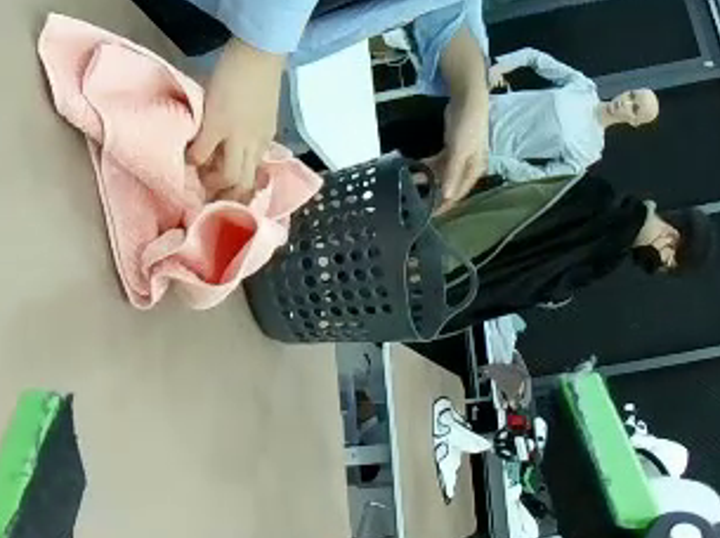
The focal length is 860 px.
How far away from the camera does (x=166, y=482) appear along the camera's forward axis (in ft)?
2.492

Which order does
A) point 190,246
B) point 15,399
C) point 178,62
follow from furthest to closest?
point 178,62
point 190,246
point 15,399

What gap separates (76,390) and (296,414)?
50.6 cm

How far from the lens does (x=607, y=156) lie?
5.284 m

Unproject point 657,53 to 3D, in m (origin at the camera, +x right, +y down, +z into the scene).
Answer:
(1.997, -1.393, 5.343)

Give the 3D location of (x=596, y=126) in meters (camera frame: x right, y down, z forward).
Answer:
(0.957, -0.560, 3.335)

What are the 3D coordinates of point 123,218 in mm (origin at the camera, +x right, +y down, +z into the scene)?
(-212, -43, 749)

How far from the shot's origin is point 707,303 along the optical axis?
4.823m

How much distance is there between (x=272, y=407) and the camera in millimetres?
1042

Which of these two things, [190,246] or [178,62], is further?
[178,62]

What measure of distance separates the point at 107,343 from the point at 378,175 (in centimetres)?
39.8

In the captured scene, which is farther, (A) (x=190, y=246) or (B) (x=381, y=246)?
(B) (x=381, y=246)

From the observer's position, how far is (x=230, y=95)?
0.749m

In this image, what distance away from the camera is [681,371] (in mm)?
4784

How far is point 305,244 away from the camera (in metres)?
0.976

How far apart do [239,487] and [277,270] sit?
25.3 centimetres

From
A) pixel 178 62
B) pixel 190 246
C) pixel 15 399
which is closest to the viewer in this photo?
pixel 15 399

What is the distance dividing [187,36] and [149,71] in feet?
0.627

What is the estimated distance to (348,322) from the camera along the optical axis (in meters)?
0.995

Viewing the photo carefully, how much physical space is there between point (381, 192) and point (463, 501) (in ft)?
7.097

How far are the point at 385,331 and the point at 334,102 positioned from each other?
2.449 ft

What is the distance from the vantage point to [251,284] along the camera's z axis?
1.014m
